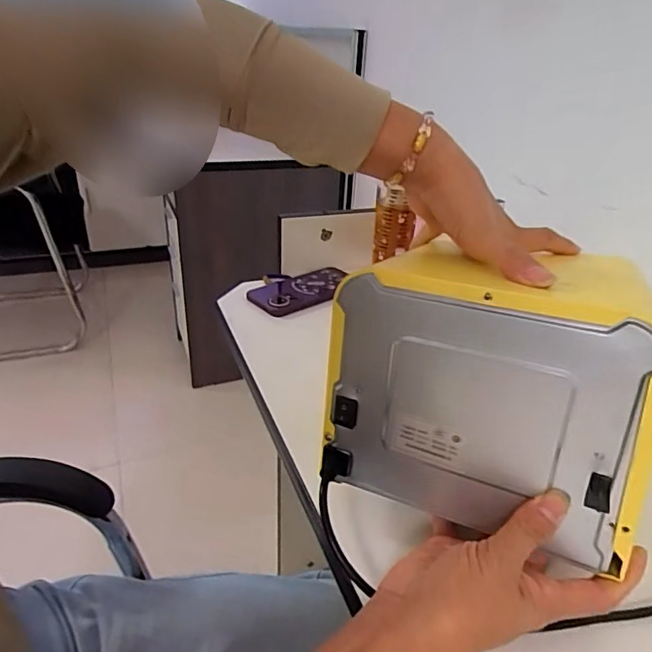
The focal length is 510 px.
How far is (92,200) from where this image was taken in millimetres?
2583

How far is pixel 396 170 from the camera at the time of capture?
1.133 feet

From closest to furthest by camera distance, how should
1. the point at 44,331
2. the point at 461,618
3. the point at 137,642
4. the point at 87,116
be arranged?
1. the point at 461,618
2. the point at 87,116
3. the point at 137,642
4. the point at 44,331

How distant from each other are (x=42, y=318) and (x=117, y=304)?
0.369 m

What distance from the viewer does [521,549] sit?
27.8 cm

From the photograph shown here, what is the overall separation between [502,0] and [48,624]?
0.687 metres

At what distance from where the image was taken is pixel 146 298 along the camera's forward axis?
9.170 feet

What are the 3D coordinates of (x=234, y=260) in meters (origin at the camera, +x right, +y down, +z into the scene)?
(-0.308, -0.220, 1.707)

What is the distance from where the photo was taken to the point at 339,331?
339 mm

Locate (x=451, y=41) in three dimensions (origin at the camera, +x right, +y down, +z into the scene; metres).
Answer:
(0.120, -0.273, 0.486)

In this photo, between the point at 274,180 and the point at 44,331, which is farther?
the point at 44,331

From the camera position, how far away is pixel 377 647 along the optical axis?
0.257 m

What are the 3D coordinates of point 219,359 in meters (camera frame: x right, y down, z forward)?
(-0.383, 0.121, 1.818)

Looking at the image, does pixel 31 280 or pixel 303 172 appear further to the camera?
pixel 31 280

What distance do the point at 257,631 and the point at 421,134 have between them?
1.665 feet

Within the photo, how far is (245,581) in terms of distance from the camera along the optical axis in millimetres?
609

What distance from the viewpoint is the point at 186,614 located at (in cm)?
53.6

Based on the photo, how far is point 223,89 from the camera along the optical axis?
326mm

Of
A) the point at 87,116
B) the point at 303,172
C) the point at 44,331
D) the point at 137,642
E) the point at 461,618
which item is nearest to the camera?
the point at 461,618

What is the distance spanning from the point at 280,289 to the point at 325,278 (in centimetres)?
8.2

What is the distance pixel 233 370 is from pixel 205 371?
0.100 metres

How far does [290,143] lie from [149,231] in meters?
2.587

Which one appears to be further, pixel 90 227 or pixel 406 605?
pixel 90 227
